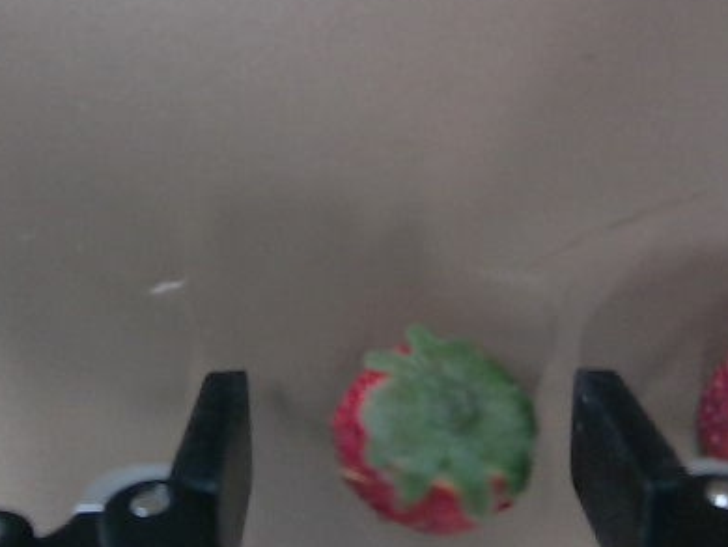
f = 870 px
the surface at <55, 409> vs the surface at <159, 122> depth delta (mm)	26
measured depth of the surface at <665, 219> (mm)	144
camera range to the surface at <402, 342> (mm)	155
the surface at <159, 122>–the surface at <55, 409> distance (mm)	61
